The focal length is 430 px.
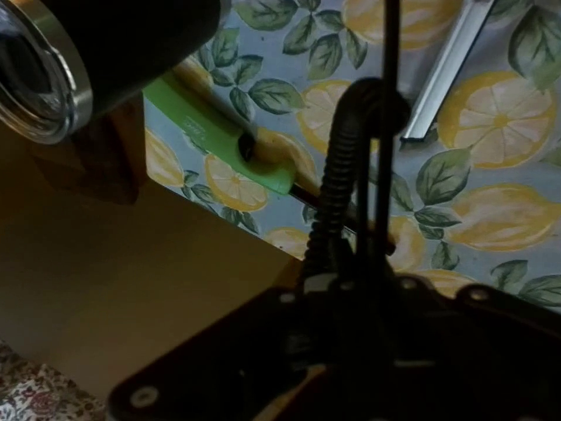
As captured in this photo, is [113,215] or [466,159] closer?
[466,159]

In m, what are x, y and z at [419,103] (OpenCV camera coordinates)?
(0.097, -0.075, 0.303)

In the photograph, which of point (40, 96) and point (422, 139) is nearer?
point (40, 96)

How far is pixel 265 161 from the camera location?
1.380 ft

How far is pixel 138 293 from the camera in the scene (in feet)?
3.970

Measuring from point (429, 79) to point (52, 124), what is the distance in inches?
9.35

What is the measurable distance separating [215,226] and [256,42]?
1092 millimetres

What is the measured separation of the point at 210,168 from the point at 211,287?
832 mm

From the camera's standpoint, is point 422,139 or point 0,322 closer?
point 422,139

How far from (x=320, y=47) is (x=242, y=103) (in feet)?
0.320

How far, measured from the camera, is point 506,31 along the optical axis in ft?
0.852

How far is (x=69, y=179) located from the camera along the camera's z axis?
1.121 metres

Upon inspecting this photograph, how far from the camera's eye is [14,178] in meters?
0.993

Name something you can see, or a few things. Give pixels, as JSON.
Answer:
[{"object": "black cable", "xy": [334, 187]}]

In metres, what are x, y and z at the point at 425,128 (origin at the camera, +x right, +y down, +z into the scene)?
(0.106, -0.060, 0.316)

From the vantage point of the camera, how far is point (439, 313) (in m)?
0.105

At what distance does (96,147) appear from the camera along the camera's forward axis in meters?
1.051

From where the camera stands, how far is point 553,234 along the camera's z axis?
327 mm
